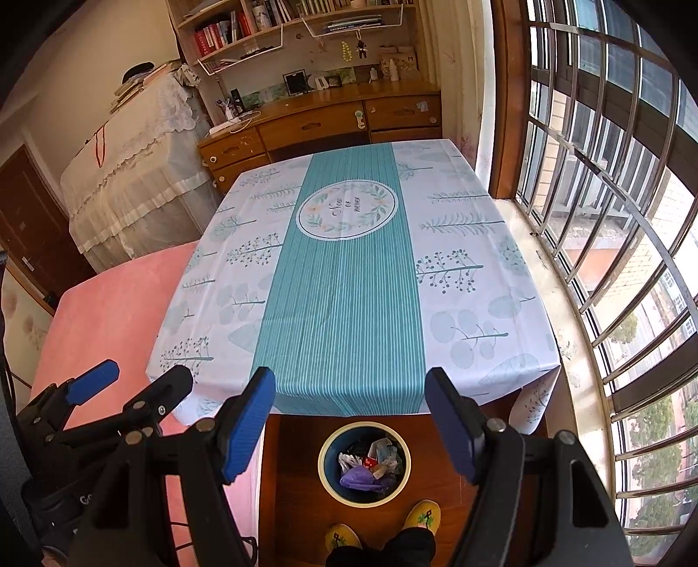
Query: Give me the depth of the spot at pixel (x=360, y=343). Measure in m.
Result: From where the picture was taken, the spot at pixel (x=360, y=343) is about 0.331 meters away.
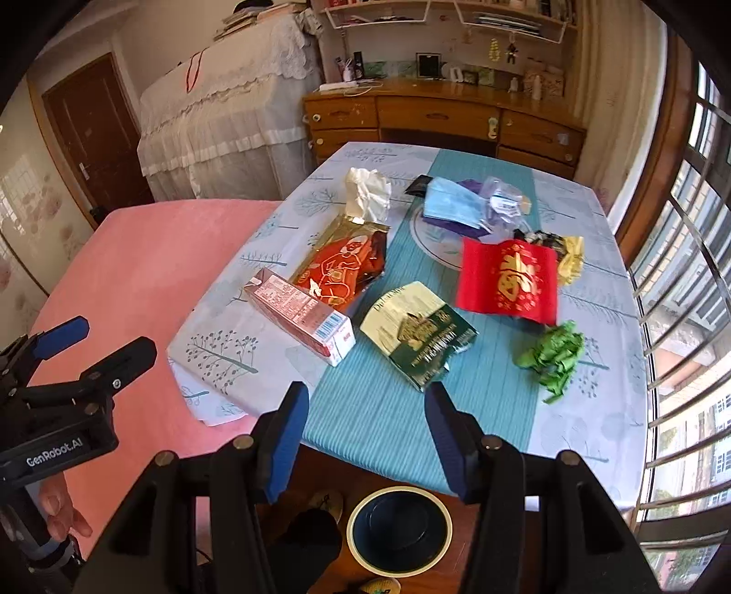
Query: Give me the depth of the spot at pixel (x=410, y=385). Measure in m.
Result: From where the picture was taken, the spot at pixel (x=410, y=385) is about 0.272 meters away.
